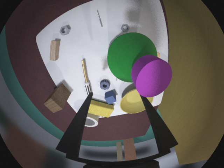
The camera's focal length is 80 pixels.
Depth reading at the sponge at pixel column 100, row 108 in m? Approximately 0.276 m.
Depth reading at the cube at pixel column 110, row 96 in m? Approximately 0.244 m.
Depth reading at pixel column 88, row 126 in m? Approximately 0.331 m.
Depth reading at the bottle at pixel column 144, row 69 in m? Approximately 0.041 m.
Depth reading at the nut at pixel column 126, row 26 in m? Approximately 0.151 m.
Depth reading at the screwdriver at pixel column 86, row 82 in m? Approximately 0.232 m.
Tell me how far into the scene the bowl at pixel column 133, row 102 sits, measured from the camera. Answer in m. I'd say 0.301 m.
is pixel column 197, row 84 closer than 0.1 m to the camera No.
